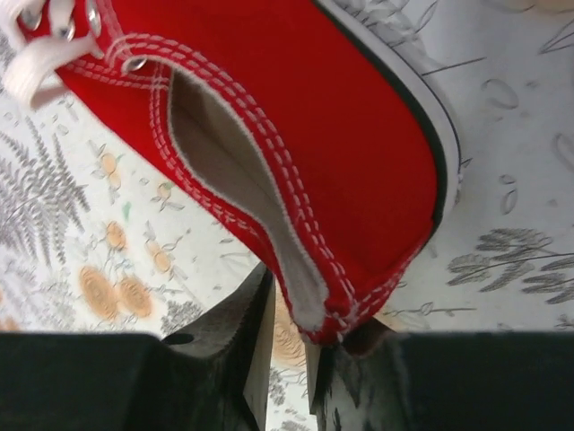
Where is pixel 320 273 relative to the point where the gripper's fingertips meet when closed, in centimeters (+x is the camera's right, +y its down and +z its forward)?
(0.7, -0.7, -6.3)

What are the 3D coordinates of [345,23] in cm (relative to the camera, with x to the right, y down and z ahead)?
(1.9, -6.2, 12.6)

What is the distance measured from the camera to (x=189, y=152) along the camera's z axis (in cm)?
11.4

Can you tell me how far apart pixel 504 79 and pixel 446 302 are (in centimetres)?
7.4

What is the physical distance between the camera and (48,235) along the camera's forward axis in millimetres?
272

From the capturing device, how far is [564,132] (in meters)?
0.104

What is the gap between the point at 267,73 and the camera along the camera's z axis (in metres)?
0.094

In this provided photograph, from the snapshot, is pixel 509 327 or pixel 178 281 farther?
pixel 178 281

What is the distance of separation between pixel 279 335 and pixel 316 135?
12.0cm

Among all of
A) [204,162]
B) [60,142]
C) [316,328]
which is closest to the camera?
[316,328]

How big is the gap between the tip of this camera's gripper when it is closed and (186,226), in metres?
0.069

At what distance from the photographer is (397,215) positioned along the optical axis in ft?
0.310

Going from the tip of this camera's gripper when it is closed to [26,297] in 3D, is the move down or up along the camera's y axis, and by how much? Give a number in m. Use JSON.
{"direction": "down", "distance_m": 0.050}

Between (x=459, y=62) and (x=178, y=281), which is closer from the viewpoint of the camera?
(x=459, y=62)

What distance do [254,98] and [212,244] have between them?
4.35 inches

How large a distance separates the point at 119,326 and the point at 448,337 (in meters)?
0.266

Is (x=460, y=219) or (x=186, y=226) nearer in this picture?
(x=460, y=219)

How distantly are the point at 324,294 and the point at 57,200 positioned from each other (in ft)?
0.751

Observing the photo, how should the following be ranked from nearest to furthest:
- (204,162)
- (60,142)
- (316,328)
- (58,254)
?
(316,328) < (204,162) < (60,142) < (58,254)

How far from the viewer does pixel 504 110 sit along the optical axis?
0.361 feet

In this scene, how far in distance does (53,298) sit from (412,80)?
0.303 meters

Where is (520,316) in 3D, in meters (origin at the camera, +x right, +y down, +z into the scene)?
(0.076, 0.033, 0.124)

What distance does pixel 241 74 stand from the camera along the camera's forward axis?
0.304ft

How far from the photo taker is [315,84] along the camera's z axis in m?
0.097

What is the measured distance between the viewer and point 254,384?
92mm

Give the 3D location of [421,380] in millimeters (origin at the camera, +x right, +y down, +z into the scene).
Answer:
(11, 14, 32)

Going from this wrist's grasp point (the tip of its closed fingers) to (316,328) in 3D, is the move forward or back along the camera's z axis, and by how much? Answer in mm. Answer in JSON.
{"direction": "back", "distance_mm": 62}
